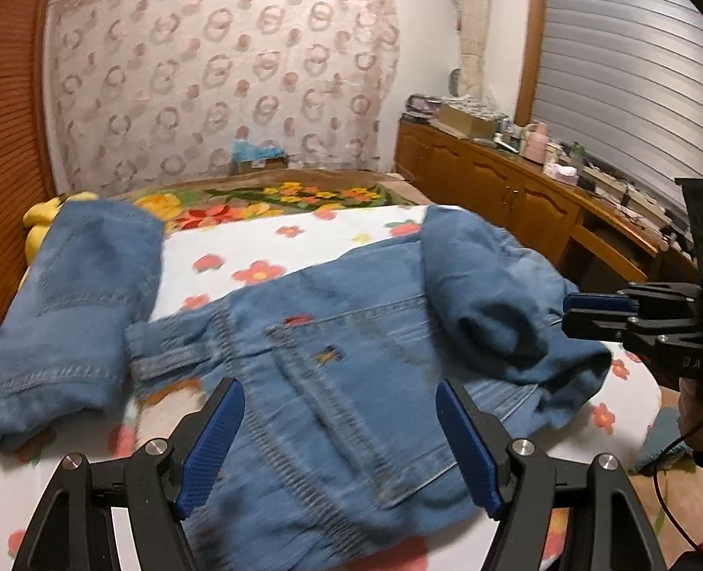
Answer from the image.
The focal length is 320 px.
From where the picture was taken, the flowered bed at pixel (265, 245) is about 351 millimetres away.
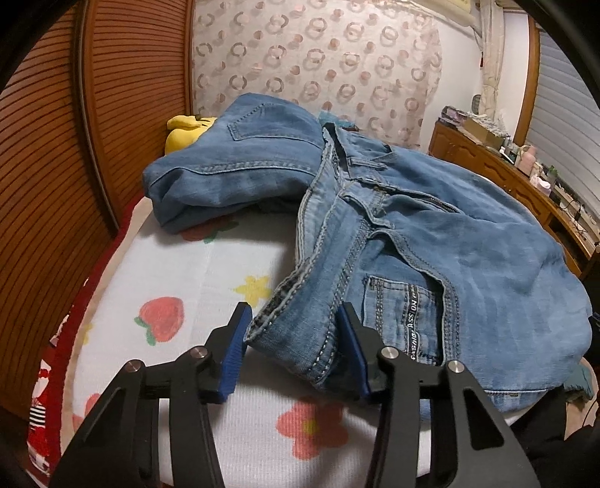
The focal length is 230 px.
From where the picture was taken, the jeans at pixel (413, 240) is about 169 millimetres away.
